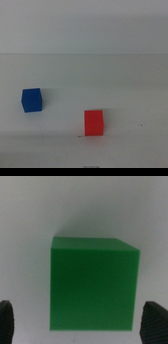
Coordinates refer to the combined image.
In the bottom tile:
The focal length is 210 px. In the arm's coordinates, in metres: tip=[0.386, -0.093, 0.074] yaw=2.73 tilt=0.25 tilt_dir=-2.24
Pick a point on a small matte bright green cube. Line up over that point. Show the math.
Small matte bright green cube: pixel (92, 284)
Going straight down, the gripper lands at: (76, 317)
Error right in the image ≈ 0.008 m
Error up in the image ≈ 0.019 m
Image right, in the arm's axes = (cos(yaw), sin(yaw)) = (cos(2.73), sin(2.73)) = (-0.916, 0.400)
Image up, in the arm's axes = (-sin(yaw), cos(yaw)) = (-0.400, -0.916)
Move = error right × image right + error up × image up = 0.008 × (-0.916, 0.400) + 0.019 × (-0.400, -0.916) = (-0.015, -0.014) m
Target = tip + move = (0.386, -0.093) + (-0.015, -0.014) = (0.371, -0.107) m
Distance to move = √((-0.015)² + (-0.014)²) = 0.021 m
Lined up before the move (within 0.02 m)? 0.021 ≥ 0.02, so no
